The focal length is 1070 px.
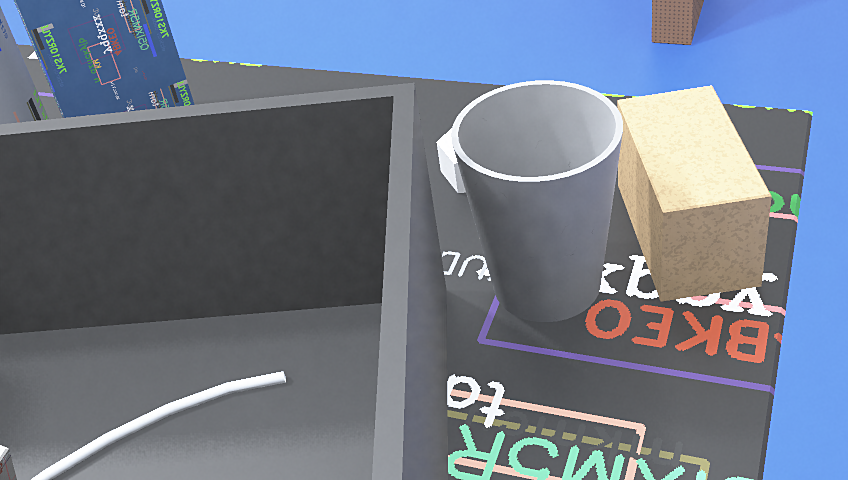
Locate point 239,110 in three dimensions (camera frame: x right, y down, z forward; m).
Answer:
(-0.076, -0.054, 0.445)

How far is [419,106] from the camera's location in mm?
644

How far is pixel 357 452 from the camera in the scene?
17.76 inches

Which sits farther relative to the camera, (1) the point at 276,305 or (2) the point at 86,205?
(1) the point at 276,305

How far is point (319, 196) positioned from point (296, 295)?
2.48 inches

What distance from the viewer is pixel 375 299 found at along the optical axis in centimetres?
51.5

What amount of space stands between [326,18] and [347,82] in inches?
71.76

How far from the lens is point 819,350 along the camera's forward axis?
153.6 centimetres

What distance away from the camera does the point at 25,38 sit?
2553 millimetres

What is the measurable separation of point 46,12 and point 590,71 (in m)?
1.720

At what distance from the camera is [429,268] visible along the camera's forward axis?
438 mm

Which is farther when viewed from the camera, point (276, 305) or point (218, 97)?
point (218, 97)

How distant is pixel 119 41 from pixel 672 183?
0.285 meters

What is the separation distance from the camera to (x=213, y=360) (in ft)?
1.648

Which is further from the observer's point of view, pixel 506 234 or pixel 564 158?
pixel 564 158

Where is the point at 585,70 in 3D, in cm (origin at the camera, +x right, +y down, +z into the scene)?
(32.4, -34.0, 215.1)

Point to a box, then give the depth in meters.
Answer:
(692, 194), 0.468 meters

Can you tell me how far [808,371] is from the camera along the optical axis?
4.956ft
